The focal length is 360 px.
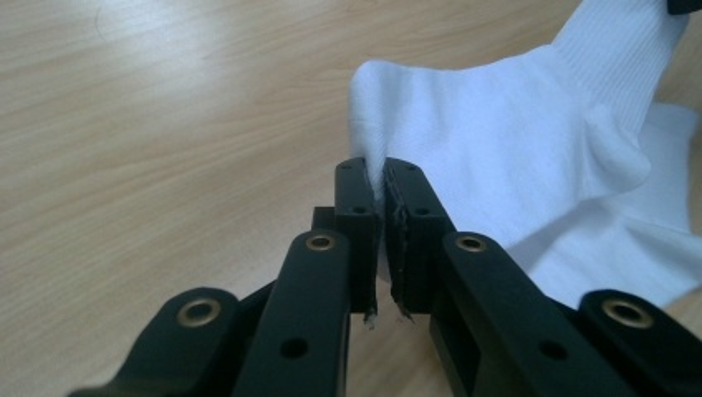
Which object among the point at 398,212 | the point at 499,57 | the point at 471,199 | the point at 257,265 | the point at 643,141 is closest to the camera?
the point at 398,212

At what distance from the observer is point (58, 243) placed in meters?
0.167

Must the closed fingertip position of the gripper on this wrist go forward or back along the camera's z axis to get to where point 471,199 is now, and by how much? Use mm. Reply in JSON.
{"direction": "forward", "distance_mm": 27}

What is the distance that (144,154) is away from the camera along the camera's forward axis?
0.198 m

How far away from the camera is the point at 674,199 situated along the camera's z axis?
0.743 ft

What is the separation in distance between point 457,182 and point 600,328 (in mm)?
83

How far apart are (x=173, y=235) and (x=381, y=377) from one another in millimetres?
119

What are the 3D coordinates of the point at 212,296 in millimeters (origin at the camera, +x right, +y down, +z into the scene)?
(-25, 17, 63)

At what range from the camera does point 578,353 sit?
0.051 m

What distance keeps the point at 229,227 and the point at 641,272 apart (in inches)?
8.74

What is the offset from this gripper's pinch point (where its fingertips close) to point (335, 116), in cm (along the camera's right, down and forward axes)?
(-1.5, -4.8, 12.3)

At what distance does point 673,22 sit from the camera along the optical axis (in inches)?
8.37

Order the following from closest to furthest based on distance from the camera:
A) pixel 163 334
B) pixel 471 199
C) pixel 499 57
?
pixel 163 334
pixel 471 199
pixel 499 57

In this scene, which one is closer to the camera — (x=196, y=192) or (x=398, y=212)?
(x=398, y=212)

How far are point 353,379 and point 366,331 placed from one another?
2.1 cm

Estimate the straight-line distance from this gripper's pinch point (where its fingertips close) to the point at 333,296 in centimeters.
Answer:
5.0

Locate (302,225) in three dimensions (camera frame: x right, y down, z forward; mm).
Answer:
(-26, 14, 187)

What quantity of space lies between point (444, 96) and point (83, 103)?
207mm

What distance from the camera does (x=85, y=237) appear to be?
17.0 cm

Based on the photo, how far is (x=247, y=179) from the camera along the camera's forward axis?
0.198m

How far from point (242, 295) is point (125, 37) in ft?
0.670

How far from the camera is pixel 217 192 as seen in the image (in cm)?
19.1

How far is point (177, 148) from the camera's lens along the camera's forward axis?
0.667ft

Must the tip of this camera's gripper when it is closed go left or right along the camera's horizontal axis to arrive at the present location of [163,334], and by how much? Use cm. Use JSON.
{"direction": "left", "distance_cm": 3.4}

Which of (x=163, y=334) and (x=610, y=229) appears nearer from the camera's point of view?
(x=163, y=334)

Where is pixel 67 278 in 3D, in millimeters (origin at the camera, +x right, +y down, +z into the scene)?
(-127, 36, 160)

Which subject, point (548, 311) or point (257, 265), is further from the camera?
point (257, 265)
